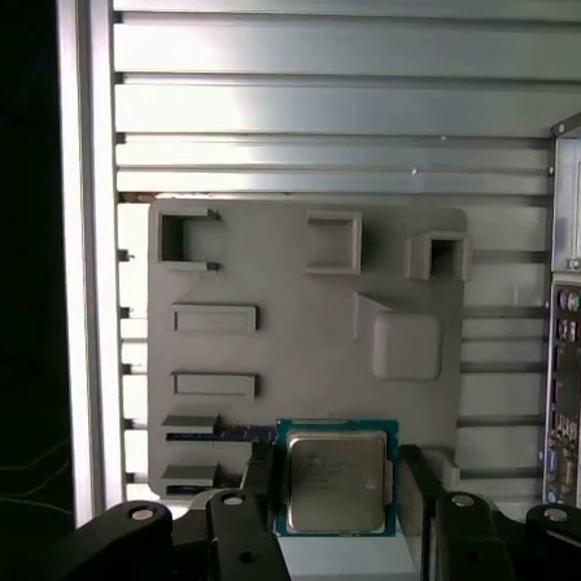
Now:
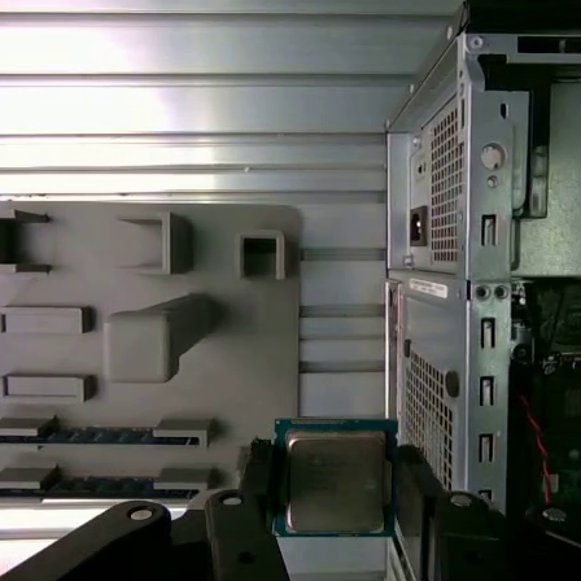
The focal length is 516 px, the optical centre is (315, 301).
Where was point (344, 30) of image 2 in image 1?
[514, 36]
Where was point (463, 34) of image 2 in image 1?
out of view
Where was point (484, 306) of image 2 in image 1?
out of view
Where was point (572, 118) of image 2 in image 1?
out of view
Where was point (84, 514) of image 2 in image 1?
hidden
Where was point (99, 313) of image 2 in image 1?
[268, 312]
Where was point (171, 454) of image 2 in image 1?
hidden
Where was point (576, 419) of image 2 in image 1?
out of view
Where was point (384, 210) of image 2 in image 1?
[547, 214]
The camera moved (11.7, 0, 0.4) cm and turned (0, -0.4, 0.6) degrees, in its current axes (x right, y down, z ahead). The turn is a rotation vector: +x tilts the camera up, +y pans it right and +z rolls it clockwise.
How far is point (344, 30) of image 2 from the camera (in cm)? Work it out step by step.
In image 1: (514, 36)
Lens distortion: small
Corrected for the turn = (514, 36) rotated by (0, 0.4, -0.6) degrees = (515, 33)
Parallax in x = 515 - 344 = 171 px
Pixels from centre = 515 - 315 = 200 px
Depth = (focal length * move right - pixels from centre * move ahead) / parallax = (516 * 11.7 - 200 * 0.4) / 171 = (6037.2 - 80) / 171 = 5957.2 / 171 = 34.8 cm
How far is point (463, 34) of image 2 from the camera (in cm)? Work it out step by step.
In image 1: out of view, so can't triangulate
Estimated depth ~ 18.7 cm
